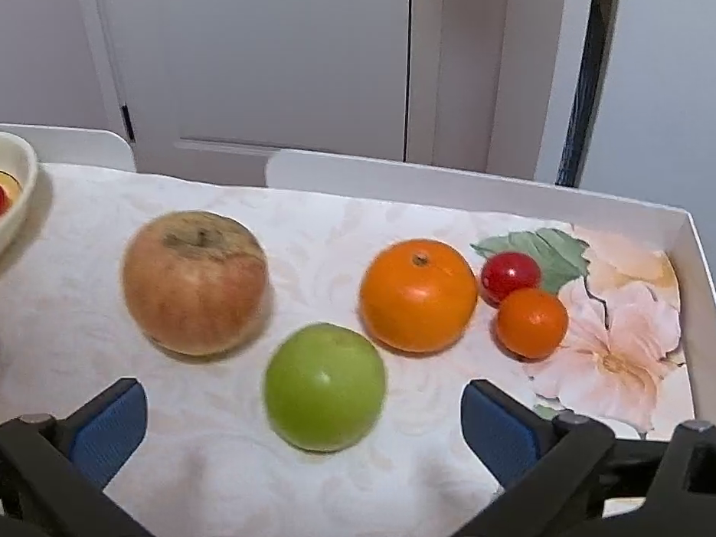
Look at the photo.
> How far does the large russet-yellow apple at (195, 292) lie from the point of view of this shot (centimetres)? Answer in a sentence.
Relative to the camera, the large russet-yellow apple at (195, 292) sits at a depth of 25.0 centimetres.
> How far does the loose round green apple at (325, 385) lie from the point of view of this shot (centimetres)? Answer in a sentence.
Relative to the camera, the loose round green apple at (325, 385) sits at a depth of 22.6 centimetres.
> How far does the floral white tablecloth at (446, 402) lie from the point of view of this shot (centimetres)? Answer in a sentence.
Relative to the camera, the floral white tablecloth at (446, 402) sits at a depth of 26.1 centimetres.
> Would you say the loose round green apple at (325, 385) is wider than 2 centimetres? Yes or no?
yes
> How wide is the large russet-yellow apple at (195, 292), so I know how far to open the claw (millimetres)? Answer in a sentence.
The physical width of the large russet-yellow apple at (195, 292) comes out to 72 millimetres.
